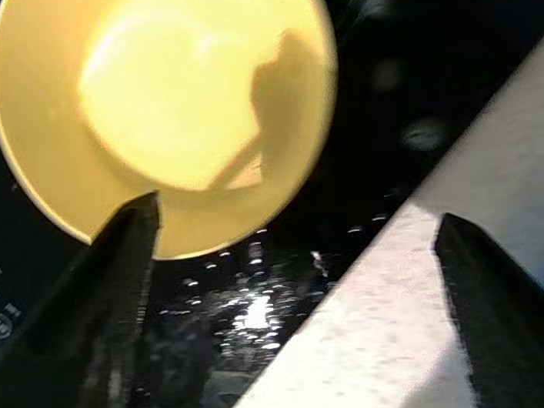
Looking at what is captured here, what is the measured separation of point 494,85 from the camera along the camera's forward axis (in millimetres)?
195

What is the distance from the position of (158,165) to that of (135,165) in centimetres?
1.0

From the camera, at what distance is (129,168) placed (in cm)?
21.0

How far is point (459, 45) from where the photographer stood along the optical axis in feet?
0.640

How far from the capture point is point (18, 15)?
7.07 inches

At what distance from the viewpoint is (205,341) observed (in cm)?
22.6

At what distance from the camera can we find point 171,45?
20.2 cm

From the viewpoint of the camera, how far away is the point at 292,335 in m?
0.220

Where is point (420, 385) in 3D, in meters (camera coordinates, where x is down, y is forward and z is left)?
(0.076, 0.206, -0.062)

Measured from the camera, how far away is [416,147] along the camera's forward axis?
7.99 inches

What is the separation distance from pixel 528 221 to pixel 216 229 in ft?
0.393

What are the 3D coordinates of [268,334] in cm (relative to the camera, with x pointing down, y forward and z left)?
(5.9, 22.2, 0.2)

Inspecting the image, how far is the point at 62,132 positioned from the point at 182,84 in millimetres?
52

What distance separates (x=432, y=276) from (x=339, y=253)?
3.8 centimetres

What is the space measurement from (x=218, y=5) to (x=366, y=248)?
0.370 ft

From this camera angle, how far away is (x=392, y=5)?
7.70 inches

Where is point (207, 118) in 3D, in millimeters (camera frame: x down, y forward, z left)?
(-34, 205, 27)

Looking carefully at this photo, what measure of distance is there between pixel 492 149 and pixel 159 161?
132 millimetres
